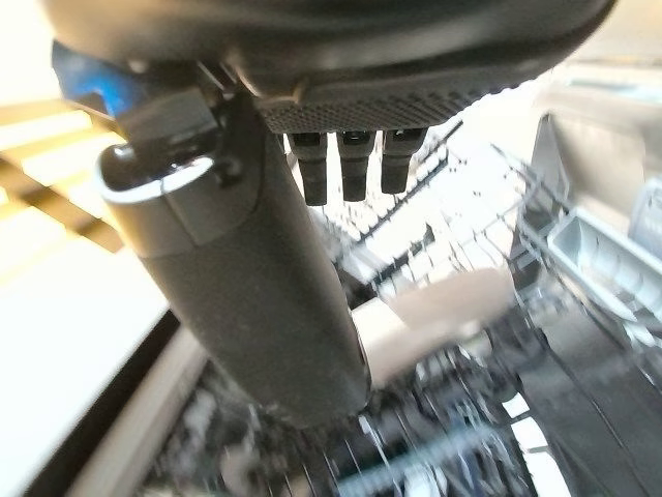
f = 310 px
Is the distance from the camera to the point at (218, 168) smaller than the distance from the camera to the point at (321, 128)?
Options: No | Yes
Yes
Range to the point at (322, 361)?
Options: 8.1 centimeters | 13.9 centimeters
8.1 centimeters
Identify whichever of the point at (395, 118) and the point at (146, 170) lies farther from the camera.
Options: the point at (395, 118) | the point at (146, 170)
the point at (395, 118)
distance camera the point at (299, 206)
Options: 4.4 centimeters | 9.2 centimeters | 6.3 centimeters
6.3 centimeters
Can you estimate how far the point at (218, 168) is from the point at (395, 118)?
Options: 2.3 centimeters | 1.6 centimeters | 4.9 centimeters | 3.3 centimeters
4.9 centimeters
